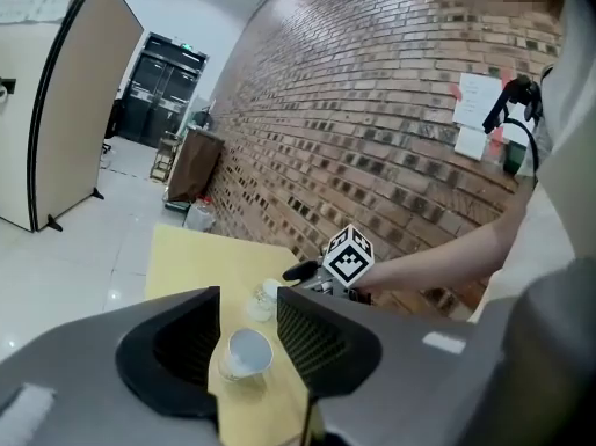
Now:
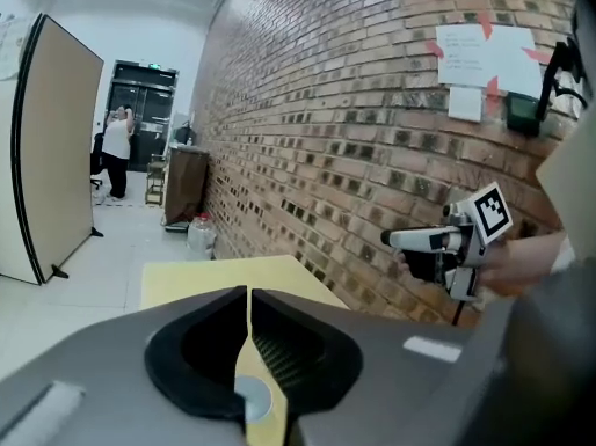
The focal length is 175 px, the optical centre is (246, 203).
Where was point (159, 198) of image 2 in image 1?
[164, 175]
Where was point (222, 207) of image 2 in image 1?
[226, 195]
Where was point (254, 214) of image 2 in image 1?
[258, 206]
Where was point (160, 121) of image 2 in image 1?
[179, 101]
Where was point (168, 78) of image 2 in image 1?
[197, 61]
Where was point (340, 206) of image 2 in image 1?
[344, 211]
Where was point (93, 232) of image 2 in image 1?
[94, 193]
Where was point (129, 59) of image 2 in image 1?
[163, 34]
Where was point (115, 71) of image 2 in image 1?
[146, 42]
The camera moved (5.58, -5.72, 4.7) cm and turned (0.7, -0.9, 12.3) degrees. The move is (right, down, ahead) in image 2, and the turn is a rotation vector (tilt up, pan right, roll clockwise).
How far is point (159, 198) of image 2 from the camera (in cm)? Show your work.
In image 1: (164, 175)
Lens distortion: small
Corrected for the turn = (164, 175) rotated by (-0.7, 0.9, -12.3) degrees = (164, 195)
Shift in x = 164 - 159 = 5 px, too small to triangulate
Estimated depth ≈ 292.4 cm
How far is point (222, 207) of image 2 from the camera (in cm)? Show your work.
In image 1: (226, 195)
Lens distortion: small
Corrected for the turn = (226, 195) rotated by (-0.7, 0.9, -12.3) degrees = (228, 201)
Shift in x = 228 - 222 = 6 px, too small to triangulate
Estimated depth ≈ 163.6 cm
